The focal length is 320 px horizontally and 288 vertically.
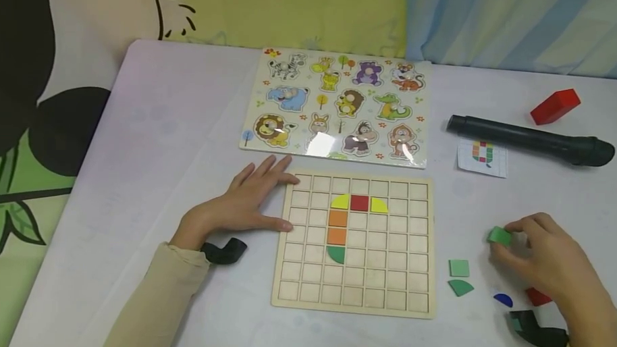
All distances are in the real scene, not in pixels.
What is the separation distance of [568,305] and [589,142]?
10.78 inches

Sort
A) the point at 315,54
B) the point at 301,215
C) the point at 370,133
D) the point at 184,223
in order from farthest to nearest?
the point at 315,54, the point at 370,133, the point at 301,215, the point at 184,223

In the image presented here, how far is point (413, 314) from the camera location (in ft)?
1.314

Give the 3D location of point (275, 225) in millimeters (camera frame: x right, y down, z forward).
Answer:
(-47, 82, 442)

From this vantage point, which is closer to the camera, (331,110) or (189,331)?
(189,331)

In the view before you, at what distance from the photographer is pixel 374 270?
0.425 meters

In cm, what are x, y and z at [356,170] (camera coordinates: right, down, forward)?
(7.4, -0.5, 48.8)

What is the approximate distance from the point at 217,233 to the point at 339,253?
0.175 m

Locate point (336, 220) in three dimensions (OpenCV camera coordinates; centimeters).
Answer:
(4.1, 7.7, 45.5)

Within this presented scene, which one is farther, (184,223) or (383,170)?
(383,170)

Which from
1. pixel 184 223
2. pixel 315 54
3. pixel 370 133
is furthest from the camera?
pixel 315 54

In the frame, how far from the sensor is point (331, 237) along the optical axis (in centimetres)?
44.4

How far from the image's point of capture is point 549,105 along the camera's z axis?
0.492m

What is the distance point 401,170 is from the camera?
48.6 cm

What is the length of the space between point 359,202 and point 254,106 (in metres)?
0.248

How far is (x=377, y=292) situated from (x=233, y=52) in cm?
50.2

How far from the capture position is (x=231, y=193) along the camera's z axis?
0.439 meters

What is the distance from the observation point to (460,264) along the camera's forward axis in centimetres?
42.4

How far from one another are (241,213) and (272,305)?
0.475ft

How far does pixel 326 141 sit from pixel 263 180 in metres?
0.127

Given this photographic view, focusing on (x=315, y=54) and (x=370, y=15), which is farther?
(x=315, y=54)

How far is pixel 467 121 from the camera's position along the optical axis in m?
0.492

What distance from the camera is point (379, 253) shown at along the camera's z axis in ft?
1.426
